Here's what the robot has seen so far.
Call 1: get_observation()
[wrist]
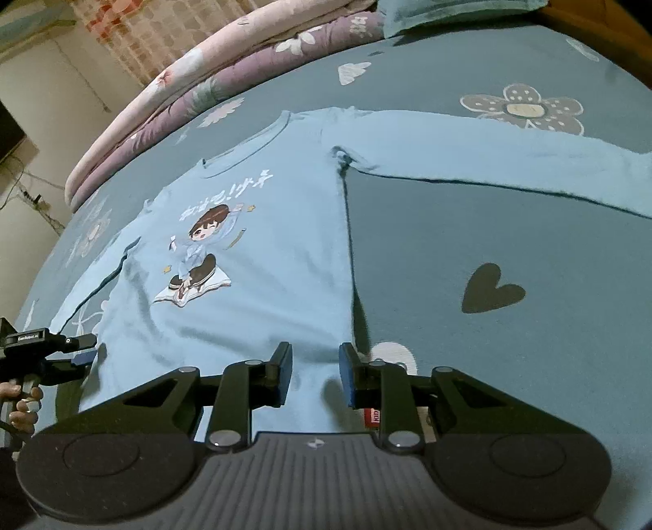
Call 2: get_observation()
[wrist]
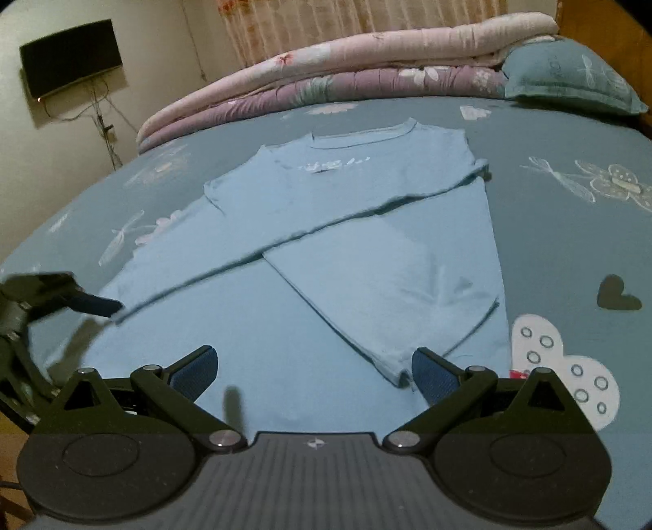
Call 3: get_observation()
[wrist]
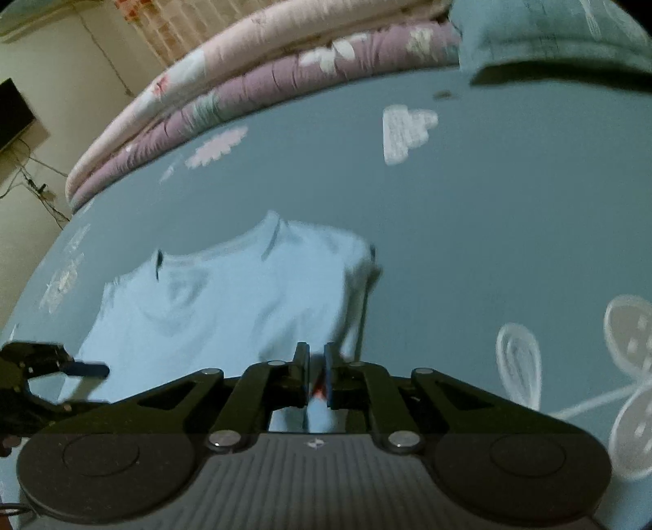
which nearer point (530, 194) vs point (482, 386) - point (482, 386)
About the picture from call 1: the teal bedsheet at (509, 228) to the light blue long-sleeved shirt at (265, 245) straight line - 212 millimetres
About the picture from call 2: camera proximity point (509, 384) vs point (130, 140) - point (509, 384)
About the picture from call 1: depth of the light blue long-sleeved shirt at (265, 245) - 283 millimetres
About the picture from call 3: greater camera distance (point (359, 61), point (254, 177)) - point (359, 61)
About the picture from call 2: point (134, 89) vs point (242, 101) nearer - point (242, 101)
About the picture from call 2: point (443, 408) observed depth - 66 millimetres
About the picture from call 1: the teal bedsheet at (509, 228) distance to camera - 183 millimetres
